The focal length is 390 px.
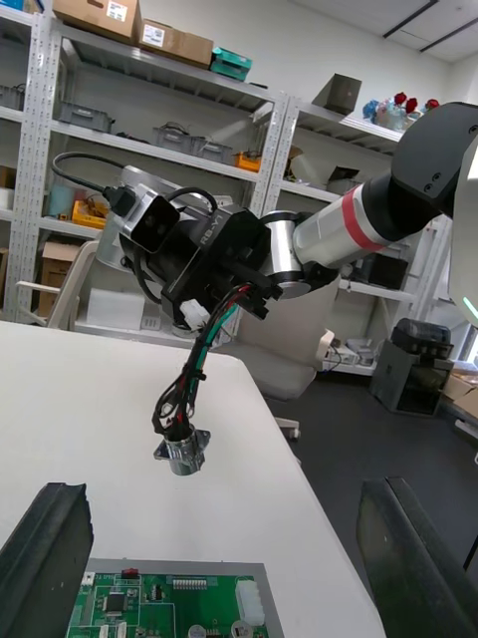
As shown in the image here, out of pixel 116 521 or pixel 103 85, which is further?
pixel 103 85

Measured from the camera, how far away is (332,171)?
3209mm

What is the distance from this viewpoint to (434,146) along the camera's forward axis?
1.311ft

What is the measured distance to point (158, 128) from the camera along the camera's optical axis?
8.843 ft

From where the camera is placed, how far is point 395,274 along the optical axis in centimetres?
360.9

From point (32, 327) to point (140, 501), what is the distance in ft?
2.18

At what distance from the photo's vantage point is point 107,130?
2472mm

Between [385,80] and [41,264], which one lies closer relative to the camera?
[41,264]

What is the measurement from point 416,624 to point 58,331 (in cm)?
105.9

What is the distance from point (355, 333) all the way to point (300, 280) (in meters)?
3.60

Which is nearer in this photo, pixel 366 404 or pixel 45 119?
pixel 45 119

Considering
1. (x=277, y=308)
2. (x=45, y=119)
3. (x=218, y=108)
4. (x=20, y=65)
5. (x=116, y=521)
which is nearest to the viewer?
(x=116, y=521)

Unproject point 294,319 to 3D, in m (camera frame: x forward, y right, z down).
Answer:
(2.032, 0.303, 0.011)

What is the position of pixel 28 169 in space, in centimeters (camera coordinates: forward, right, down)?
(234.2, -125.3, -89.2)

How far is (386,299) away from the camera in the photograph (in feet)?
12.66

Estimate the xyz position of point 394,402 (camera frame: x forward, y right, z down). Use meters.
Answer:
(3.355, 1.371, 0.732)

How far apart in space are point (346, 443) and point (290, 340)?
1003mm

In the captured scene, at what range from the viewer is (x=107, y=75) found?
2738 mm

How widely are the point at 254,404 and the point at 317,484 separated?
1467 mm

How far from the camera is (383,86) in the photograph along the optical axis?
3134 mm

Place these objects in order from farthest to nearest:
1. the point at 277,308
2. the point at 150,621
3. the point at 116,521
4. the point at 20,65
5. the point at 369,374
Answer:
the point at 369,374, the point at 20,65, the point at 277,308, the point at 116,521, the point at 150,621

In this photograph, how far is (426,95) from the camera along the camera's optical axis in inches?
127.23
